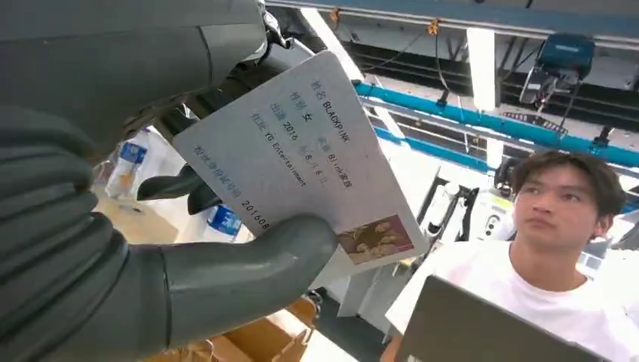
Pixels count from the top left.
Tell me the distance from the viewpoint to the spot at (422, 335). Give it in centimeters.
It's 40.3 cm away.
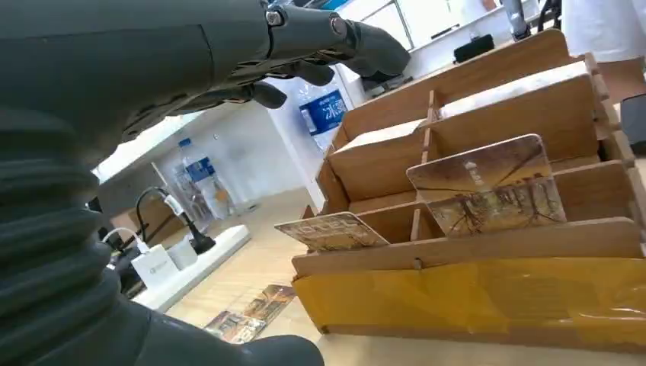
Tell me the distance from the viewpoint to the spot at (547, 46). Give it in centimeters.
It's 23.9 cm away.
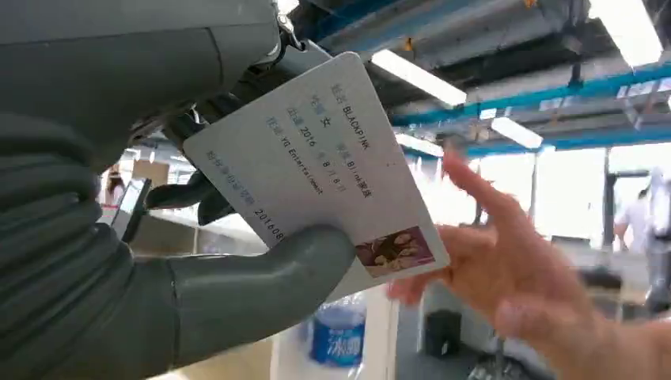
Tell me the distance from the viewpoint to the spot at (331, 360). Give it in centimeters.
It's 35.5 cm away.
